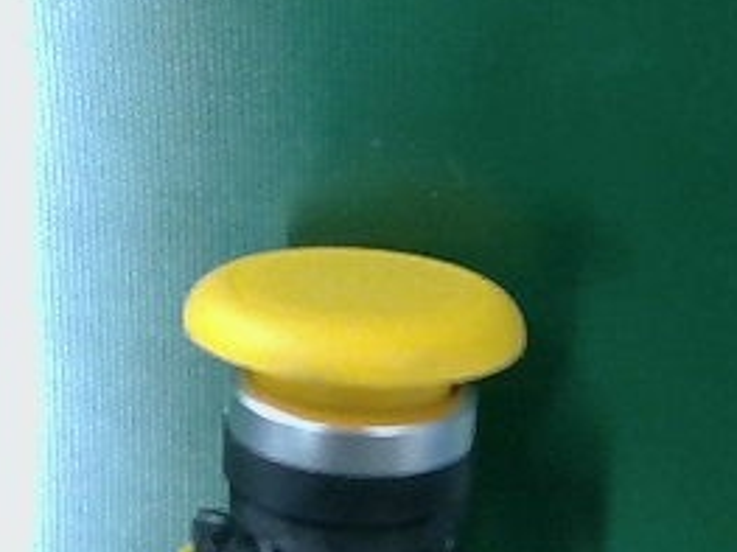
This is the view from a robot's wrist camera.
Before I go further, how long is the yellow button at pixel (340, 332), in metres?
0.039 metres
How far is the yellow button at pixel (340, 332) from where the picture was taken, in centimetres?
14.3 centimetres
